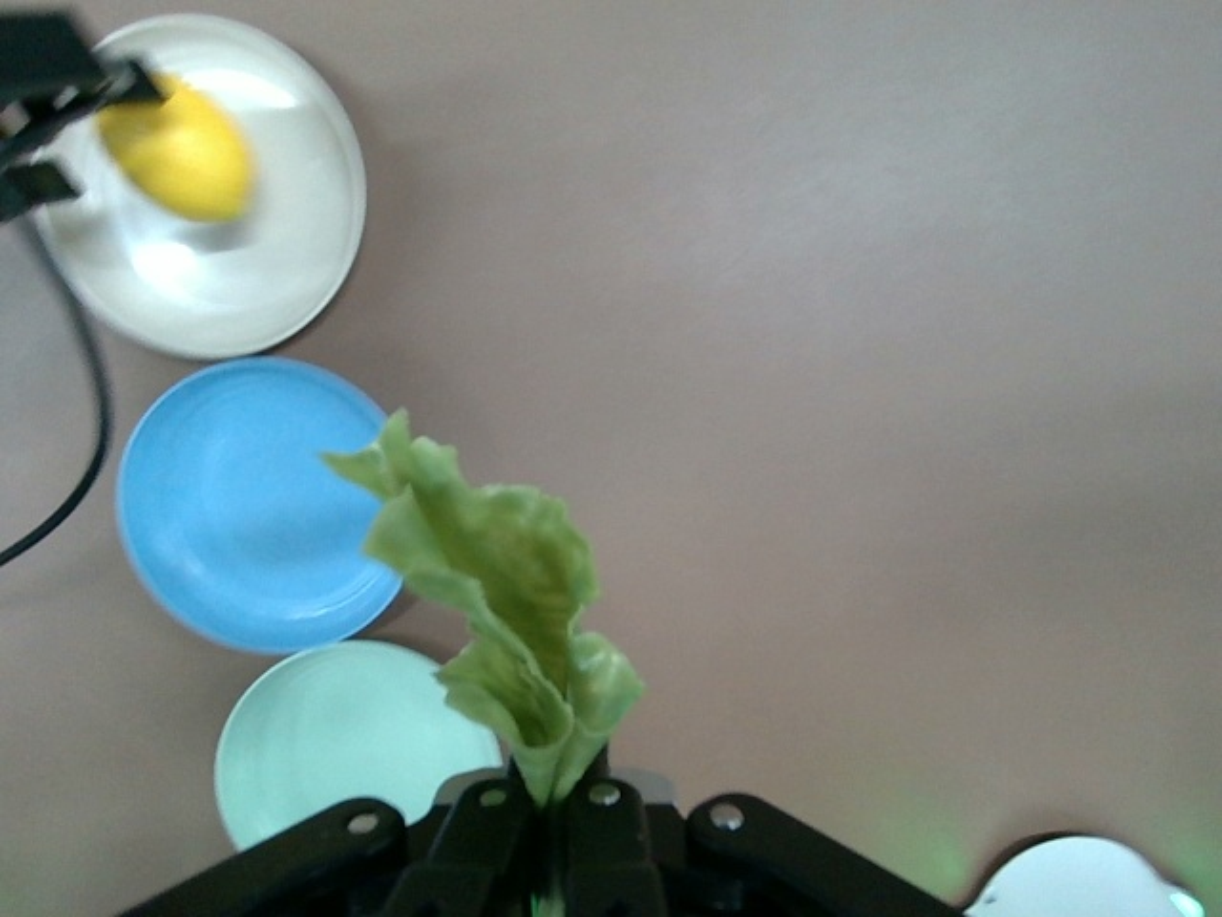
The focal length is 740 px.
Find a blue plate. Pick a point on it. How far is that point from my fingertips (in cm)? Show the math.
Where the fingertips would meet: pixel (566, 730), depth ≈ 16.4 cm
Blue plate: pixel (239, 530), depth ≈ 49.2 cm
Ahead = object depth - fingertip depth = 49.2 - 16.4 = 32.8 cm
Right of the fingertips ≈ -24.1 cm
Down from the fingertips ≈ -1.4 cm
Distance = √(ahead² + right² + down²) = √(32.8² + (-24.1)² + (-1.4)²) = 40.7 cm
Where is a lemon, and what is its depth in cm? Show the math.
Location: (180, 148)
Edges: (143, 191), (222, 111)
Size in the image = √((222 - 143)² + (191 - 111)²) = 112 px
Physical size ≈ 6.4 cm
Distance from the camera = focal length · physical size / size in the image = 740 · 6.4 / 112 = 42.3 cm
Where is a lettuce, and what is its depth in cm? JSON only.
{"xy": [493, 553], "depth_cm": 12.9}
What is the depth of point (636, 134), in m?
0.464
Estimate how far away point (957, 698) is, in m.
0.533
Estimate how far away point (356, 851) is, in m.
0.102
